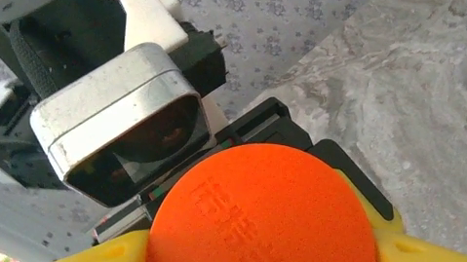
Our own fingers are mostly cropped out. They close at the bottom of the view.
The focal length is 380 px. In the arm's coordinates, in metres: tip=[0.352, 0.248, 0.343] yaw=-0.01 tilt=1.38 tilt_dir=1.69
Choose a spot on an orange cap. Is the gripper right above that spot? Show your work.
Orange cap: pixel (262, 247)
Going straight down, the gripper lands at: (263, 250)
Error right in the picture ≈ 0.008 m
Error up in the picture ≈ -0.009 m
Picture right, in the arm's axes = (cos(yaw), sin(yaw)) = (cos(-0.01), sin(-0.01)) = (1.000, -0.010)
Picture up, in the arm's axes = (-sin(yaw), cos(yaw)) = (0.010, 1.000)
Move = error right × picture right + error up × picture up = 0.008 × (1.000, -0.010) + (-0.009) × (0.010, 1.000) = (0.008, -0.009) m
Goal = tip + move = (0.352, 0.248) + (0.008, -0.009) = (0.360, 0.239) m
Length of the move = √(0.008² + (-0.009)²) = 0.012 m
Lined up (within 0.02 m)? 0.012 < 0.02, so yes
